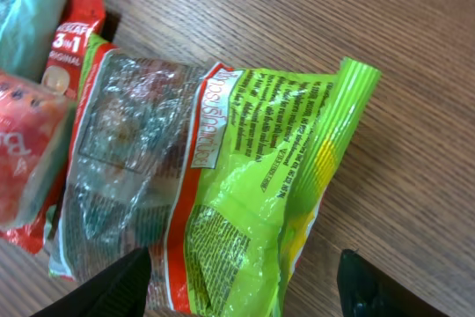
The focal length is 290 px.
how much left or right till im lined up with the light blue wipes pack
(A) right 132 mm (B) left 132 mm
(B) left 132 mm
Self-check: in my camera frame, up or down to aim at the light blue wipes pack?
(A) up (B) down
(A) up
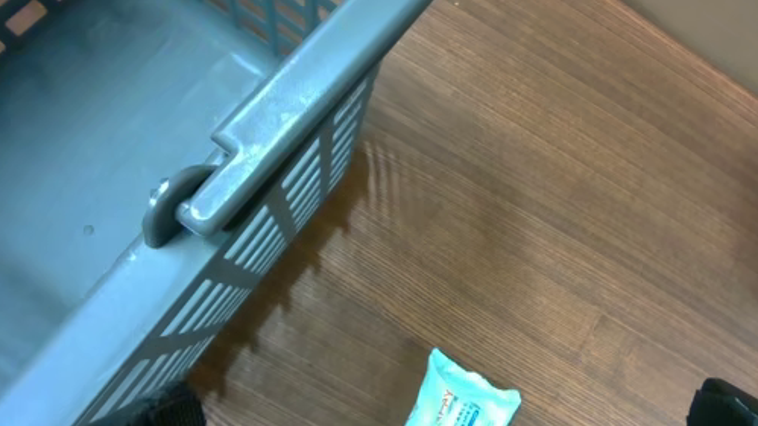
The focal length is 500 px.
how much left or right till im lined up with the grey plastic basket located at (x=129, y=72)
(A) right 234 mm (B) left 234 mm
(B) left 234 mm
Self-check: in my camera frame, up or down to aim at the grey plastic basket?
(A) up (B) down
(A) up
